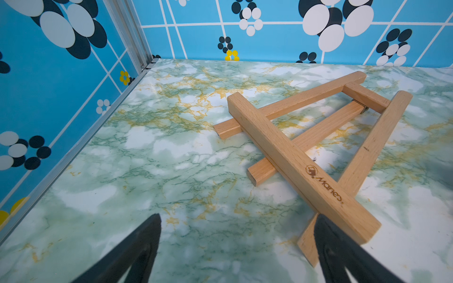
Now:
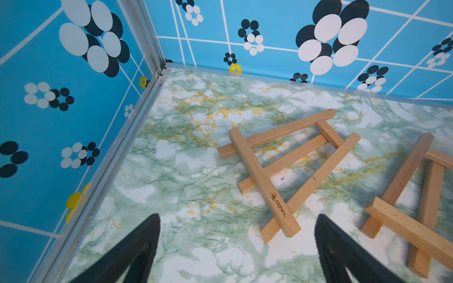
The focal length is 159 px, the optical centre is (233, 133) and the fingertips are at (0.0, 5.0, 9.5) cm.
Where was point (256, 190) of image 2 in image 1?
[278, 179]
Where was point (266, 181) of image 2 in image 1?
[294, 151]
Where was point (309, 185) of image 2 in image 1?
[362, 159]
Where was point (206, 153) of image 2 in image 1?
[198, 136]
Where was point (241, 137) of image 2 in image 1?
[247, 103]
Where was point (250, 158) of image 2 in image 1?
[265, 126]
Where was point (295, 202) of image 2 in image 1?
[348, 185]
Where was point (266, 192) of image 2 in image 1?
[298, 167]
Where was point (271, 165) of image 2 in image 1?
[295, 140]
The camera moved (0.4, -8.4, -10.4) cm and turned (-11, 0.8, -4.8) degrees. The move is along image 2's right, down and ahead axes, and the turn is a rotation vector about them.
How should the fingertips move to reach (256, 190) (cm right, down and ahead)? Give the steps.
Match in image 1: (278, 179)
Lens distortion: small
Corrected for the turn = (278, 179) rotated by (11, -0.8, 4.8) degrees = (271, 151)
Parallax in y = 151 - 190 = -39 px
Pixels from centre = 151 - 133 = 18 px
Depth = (focal length * move down - pixels from centre * move ahead) / parallax = (159 * (-8.4) - 18 * (-10.4)) / (-39) = (-1335.6 - (-187.2)) / (-39) = -1148.4 / (-39) = 29.4 cm
Right of the camera: about 4.2 cm
Down from the camera: about 10.1 cm
Offset = (right, down, depth) - fingertips = (4.2, 10.1, 29.4) - (0.0, 5.0, 9.5) = (4.2, 5.1, 19.9) cm
Between the fingers? no
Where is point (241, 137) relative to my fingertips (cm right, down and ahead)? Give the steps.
Match in image 1: (247, 103)
Lens distortion: small
Corrected for the turn = (247, 103) rotated by (11, -0.8, 4.8) degrees = (249, 71)
Parallax in y = 71 - 137 = -66 px
Pixels from centre = 71 - 133 = -62 px
Depth = (focal length * move down - pixels from centre * move ahead) / parallax = (159 * (-8.4) - (-62) * (-10.4)) / (-66) = (-1335.6 - 644.8) / (-66) = -1980.4 / (-66) = 30.0 cm
Right of the camera = (x - centre x) * depth / focal length = (241 - 233) * 30.0 / 159 = 1.5 cm
Down from the camera = (y - centre y) * depth / focal length = (137 - 133) * 30.0 / 159 = 0.8 cm
Offset = (right, down, depth) - fingertips = (1.5, 0.8, 30.0) - (0.0, 5.0, 9.5) = (1.5, -4.2, 20.5) cm
Between the fingers? no
